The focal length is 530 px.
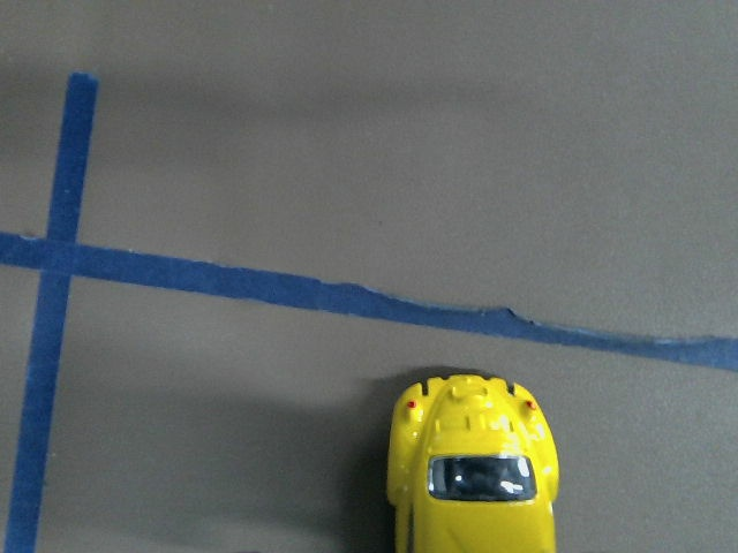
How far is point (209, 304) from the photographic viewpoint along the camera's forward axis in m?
0.167

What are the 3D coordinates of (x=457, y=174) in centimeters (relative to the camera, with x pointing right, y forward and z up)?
(2.7, 16.6, 3.1)

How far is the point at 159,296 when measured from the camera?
0.167m

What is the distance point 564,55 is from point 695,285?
0.082 meters

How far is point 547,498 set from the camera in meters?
0.132

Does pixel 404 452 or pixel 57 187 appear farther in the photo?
pixel 57 187

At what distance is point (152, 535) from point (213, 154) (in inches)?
4.75

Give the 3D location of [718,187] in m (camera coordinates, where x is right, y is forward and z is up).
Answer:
(0.107, 0.164, 0.027)

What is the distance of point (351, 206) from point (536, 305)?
0.214ft

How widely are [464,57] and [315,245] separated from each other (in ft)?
0.246

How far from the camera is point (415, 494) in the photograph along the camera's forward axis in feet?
0.435

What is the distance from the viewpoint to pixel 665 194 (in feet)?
0.539

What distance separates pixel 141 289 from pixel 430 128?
0.104 m

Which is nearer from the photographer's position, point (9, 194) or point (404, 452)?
point (404, 452)

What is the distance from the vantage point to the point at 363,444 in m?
0.165

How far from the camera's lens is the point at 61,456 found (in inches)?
6.58

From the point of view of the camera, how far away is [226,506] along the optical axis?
166 mm

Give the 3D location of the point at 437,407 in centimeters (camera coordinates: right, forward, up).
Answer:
(1.8, 14.5, -3.6)

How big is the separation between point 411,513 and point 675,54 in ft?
0.514

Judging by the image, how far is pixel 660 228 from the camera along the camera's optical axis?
16.4 cm

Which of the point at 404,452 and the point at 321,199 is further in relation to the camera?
the point at 321,199
